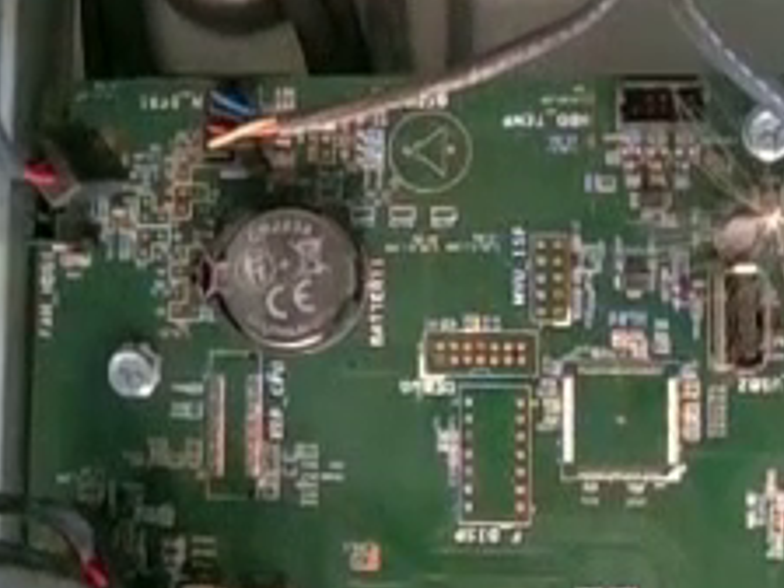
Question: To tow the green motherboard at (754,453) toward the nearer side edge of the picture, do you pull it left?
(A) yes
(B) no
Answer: B

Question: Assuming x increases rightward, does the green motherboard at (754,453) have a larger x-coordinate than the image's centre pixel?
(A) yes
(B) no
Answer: A

